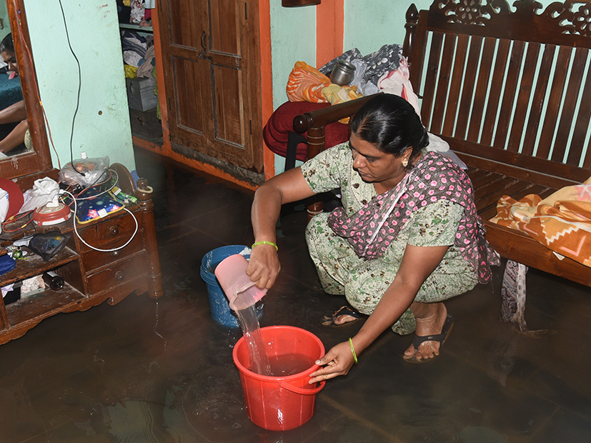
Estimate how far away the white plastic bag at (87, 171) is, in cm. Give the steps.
Opposite edges: (58, 173), (107, 168)
True size ≈ 26.6 cm
Apparent size = √((107 − 58)² + (173 − 168)²) = 49 px
Focal length ≈ 580 px
Distance = focal length × true size ÷ apparent size = 580 × 26.6 ÷ 49 = 314.9 cm
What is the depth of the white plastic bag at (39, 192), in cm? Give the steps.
Opposite edges: (19, 210), (59, 191)
True size ≈ 22.3 cm
Apparent size = √((59 − 19)² + (210 − 191)²) = 44 px
Distance = focal length × true size ÷ apparent size = 580 × 22.3 ÷ 44 = 294.0 cm
